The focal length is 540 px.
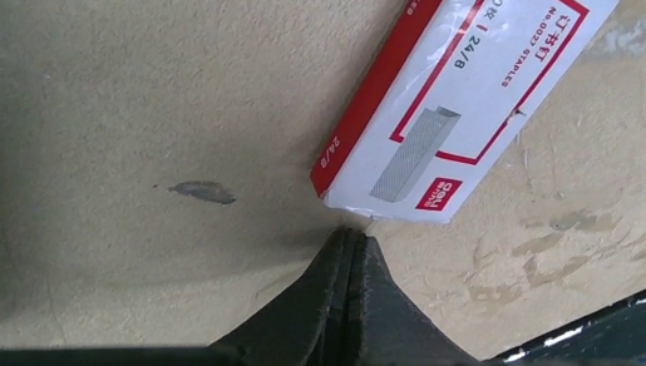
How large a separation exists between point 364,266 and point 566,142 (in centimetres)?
7.5

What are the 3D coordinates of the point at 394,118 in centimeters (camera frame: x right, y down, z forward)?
(1.5, -1.3, 11.1)

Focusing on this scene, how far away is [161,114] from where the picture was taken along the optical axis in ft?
0.37

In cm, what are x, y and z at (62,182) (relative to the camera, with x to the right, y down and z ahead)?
(-5.3, 0.0, 11.8)

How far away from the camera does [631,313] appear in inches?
8.96

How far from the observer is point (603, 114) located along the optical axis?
144mm

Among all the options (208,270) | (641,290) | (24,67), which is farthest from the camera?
(641,290)

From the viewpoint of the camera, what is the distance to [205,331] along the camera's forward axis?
0.534 feet

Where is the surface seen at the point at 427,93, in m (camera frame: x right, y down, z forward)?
(0.021, -0.018, 0.108)

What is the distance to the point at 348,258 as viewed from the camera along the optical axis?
12.2cm

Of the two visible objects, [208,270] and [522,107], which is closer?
[522,107]

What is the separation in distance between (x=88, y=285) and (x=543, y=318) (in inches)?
6.61

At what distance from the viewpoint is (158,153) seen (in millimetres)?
119

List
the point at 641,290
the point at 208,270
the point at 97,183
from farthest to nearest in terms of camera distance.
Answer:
the point at 641,290, the point at 208,270, the point at 97,183

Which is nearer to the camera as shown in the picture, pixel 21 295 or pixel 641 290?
pixel 21 295

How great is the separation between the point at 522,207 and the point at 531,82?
60 millimetres

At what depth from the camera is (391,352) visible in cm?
7.4

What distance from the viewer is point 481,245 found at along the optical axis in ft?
0.56

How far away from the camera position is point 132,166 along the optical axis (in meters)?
0.12

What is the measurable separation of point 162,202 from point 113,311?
0.04 meters

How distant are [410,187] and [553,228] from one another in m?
0.08

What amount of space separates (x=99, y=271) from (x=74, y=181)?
2.9cm
